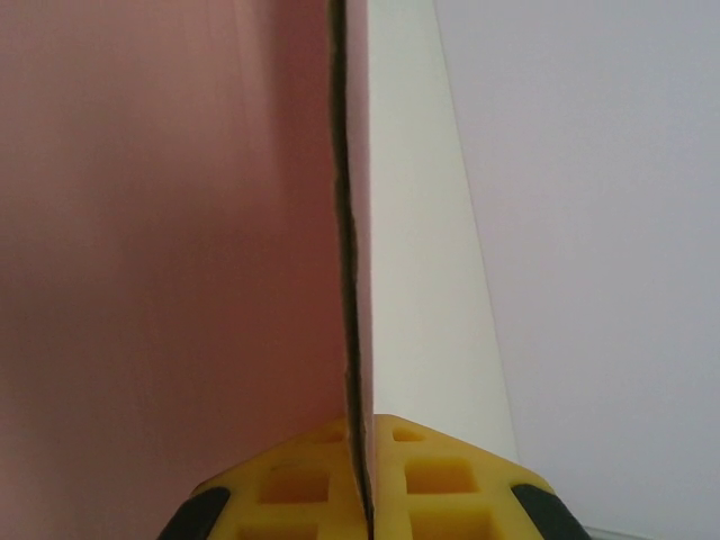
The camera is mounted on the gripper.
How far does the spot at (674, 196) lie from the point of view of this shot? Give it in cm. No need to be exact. approx. 39 cm
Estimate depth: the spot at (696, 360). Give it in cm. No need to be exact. approx. 43 cm
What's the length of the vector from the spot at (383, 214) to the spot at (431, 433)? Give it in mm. approx. 222 mm
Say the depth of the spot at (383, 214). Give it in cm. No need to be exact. approx. 29 cm
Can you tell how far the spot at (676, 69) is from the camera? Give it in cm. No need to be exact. approx. 35 cm
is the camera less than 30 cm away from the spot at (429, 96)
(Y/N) N
